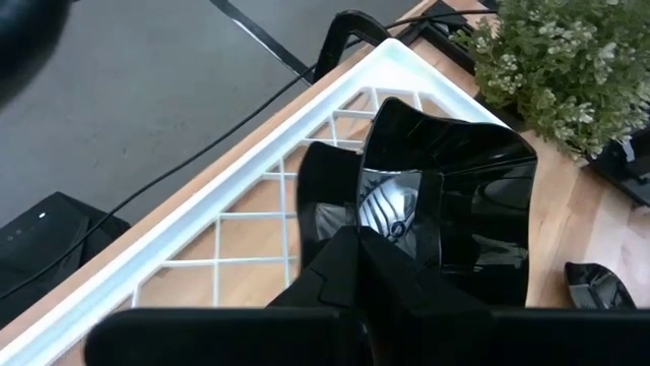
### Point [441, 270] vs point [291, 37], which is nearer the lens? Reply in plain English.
Between point [441, 270] and point [291, 37], the one more in the foreground is point [441, 270].

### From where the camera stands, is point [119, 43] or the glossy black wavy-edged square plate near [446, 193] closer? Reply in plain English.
Looking at point [119, 43] and the glossy black wavy-edged square plate near [446, 193], the camera sits closer to the glossy black wavy-edged square plate near [446, 193].

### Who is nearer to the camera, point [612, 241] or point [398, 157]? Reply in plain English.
Of point [398, 157] and point [612, 241], the one nearer the lens is point [398, 157].

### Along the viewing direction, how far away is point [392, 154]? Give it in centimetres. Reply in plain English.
The camera sees point [392, 154] at a depth of 14.4 centimeters.

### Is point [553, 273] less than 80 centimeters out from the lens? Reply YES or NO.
YES

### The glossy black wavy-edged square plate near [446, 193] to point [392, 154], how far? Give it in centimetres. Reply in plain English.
The distance of the glossy black wavy-edged square plate near [446, 193] from point [392, 154] is about 3.3 centimeters.

